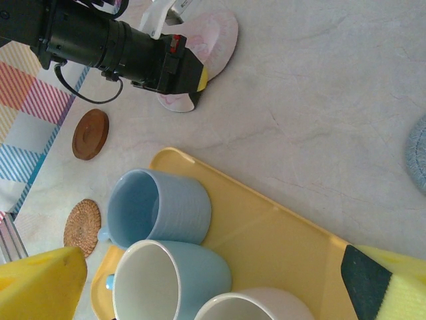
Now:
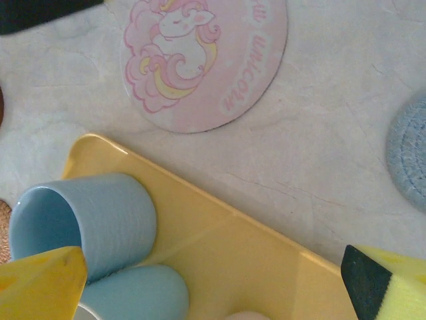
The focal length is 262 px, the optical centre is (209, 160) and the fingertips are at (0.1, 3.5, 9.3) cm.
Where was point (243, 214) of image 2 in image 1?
[283, 207]
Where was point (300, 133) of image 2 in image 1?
[332, 145]
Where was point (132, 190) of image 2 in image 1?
[195, 188]
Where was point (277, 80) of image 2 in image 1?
[313, 107]
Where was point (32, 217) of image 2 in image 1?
[124, 197]
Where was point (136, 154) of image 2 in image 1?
[202, 162]
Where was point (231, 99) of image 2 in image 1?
[276, 122]
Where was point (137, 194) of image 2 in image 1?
[199, 190]
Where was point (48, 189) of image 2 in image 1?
[141, 171]
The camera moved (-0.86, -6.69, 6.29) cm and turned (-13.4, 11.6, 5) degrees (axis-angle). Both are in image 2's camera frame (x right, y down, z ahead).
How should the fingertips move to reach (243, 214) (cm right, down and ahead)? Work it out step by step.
Same point in image 1: (283, 207)
Lens distortion: small
Without the rotation = (283, 207) rotated by (13.4, -11.6, -5) degrees = (228, 140)
Parallax in y = 140 - 214 = -74 px
Pixels from centre = 140 - 160 = -20 px
Depth = (focal length * move down - pixels from centre * move ahead) / parallax = (262 * (-6.69) - (-20) * 6.29) / (-74) = (-1752.78 - (-125.8)) / (-74) = -1626.98 / (-74) = 22.0 cm
Right of the camera = (x - centre x) * depth / focal length = (243 - 209) * 22.0 / 262 = 2.9 cm
Down from the camera = (y - centre y) * depth / focal length = (214 - 160) * 22.0 / 262 = 4.5 cm
From the fingertips = (right, down, depth) - fingertips = (2.9, 4.5, 22.0) - (0.1, 3.5, 9.3) = (2.8, 1.0, 12.7) cm
Would closing now pinch that exact spot? no
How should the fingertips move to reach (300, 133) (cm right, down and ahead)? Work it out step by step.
Same point in image 1: (332, 145)
Lens distortion: small
Without the rotation = (332, 145) rotated by (13.4, -11.6, -5) degrees = (272, 76)
Parallax in y = 76 - 133 = -57 px
Pixels from centre = 76 - 160 = -84 px
Depth = (focal length * move down - pixels from centre * move ahead) / parallax = (262 * (-6.69) - (-84) * 6.29) / (-57) = (-1752.78 - (-528.36)) / (-57) = -1224.42 / (-57) = 21.5 cm
Right of the camera = (x - centre x) * depth / focal length = (300 - 209) * 21.5 / 262 = 7.5 cm
Down from the camera = (y - centre y) * depth / focal length = (133 - 160) * 21.5 / 262 = -2.2 cm
From the fingertips = (right, down, depth) - fingertips = (7.5, -2.2, 21.5) - (0.1, 3.5, 9.3) = (7.4, -5.7, 12.2) cm
Would closing now pinch that exact spot? no
